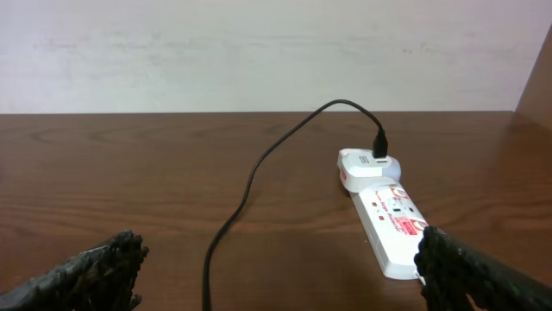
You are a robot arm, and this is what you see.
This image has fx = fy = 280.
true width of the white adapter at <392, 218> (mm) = 65
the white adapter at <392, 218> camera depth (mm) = 303
